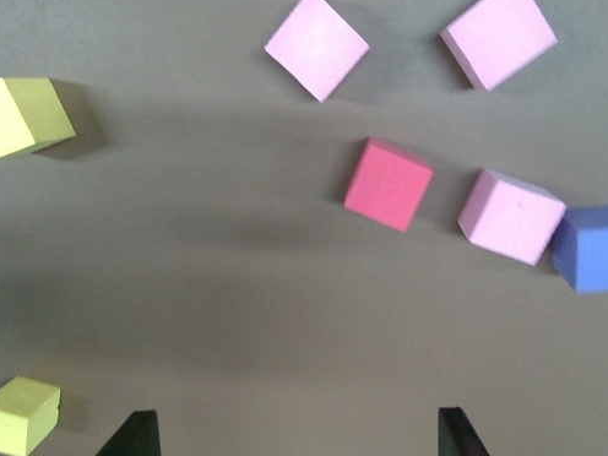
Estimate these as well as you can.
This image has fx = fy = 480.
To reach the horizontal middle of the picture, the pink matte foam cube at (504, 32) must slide left.
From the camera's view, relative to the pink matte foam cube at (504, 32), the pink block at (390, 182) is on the left.
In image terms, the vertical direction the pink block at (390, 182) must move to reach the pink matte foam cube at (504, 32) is up.
